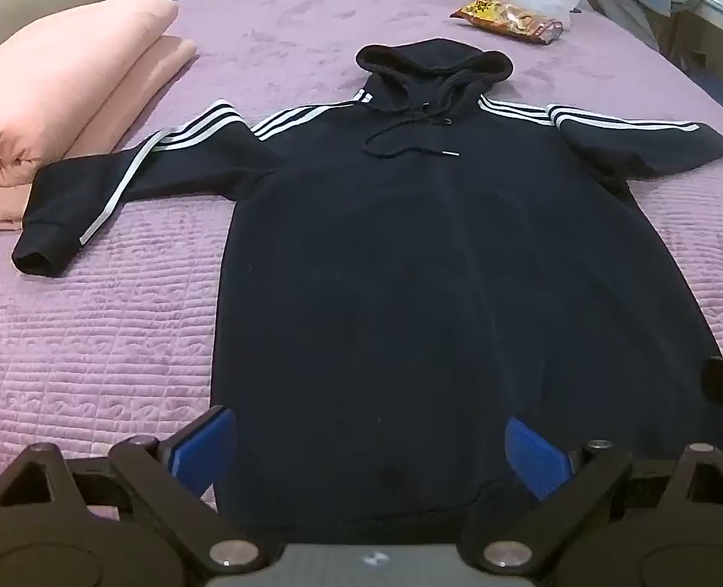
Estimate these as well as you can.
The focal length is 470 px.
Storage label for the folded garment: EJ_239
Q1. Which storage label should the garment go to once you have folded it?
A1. EJ_239

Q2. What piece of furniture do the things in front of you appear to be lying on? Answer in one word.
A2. Bed

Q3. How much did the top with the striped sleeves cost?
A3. Can't tell from the photo.

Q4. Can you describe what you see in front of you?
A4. A dark hooded top with white stripes along its sleeves is spread out flat on a light purple quilted cover. Folded peach-colored bedding sits to the left, and a shiny, colorful packet lies near the back. My two gripper jaws with blue pads are visible at the bottom.

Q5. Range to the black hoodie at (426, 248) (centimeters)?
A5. 46.5

